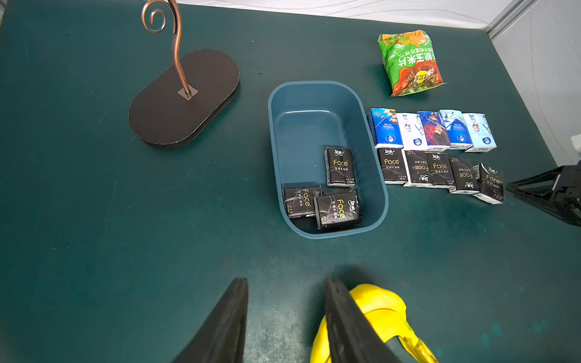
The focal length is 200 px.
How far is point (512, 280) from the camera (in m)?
0.35
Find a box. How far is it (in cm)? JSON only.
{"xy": [477, 124], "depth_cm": 41.0}
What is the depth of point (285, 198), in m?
0.32
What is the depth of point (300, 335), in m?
0.28
